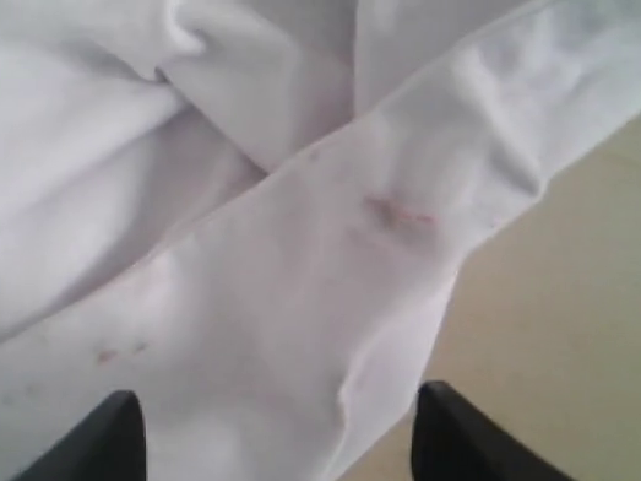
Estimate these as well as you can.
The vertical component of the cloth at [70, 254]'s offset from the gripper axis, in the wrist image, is 17 millimeters up.
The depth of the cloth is 172 millimeters.
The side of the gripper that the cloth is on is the left.
